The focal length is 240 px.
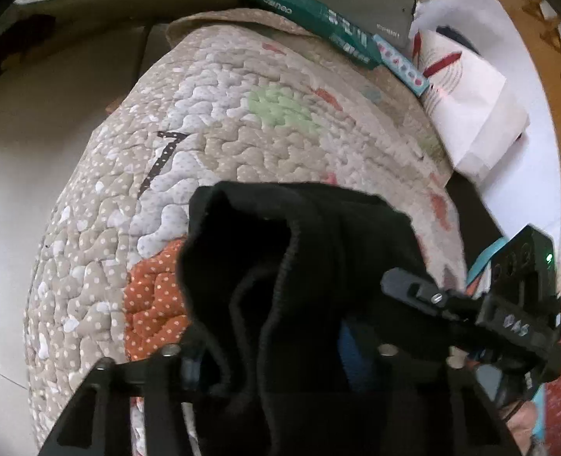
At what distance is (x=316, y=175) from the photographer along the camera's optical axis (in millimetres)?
217

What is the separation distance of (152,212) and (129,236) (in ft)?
0.068

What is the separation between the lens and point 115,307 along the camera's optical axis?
99mm

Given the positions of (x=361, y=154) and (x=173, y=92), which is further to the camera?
(x=361, y=154)

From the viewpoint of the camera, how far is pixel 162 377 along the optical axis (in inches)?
2.24

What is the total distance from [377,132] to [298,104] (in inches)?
7.66

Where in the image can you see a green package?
[319, 13]

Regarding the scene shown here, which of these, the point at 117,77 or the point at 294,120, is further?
the point at 117,77

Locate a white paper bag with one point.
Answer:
(471,91)

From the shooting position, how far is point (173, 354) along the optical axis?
71mm

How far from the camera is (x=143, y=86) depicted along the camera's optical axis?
18.9 centimetres

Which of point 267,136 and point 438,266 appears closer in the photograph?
point 267,136

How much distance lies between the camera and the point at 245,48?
0.864 feet

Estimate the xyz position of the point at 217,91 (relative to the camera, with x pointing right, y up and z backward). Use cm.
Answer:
(-6.0, 13.2, -19.7)

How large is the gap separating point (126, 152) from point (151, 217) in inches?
2.50

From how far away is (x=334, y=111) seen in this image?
301 millimetres

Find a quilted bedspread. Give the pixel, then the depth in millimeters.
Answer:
(241,142), 182 millimeters

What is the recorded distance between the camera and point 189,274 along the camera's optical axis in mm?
93

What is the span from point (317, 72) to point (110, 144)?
35.5 centimetres

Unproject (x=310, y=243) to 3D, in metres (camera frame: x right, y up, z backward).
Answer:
(0.011, -0.006, -0.091)
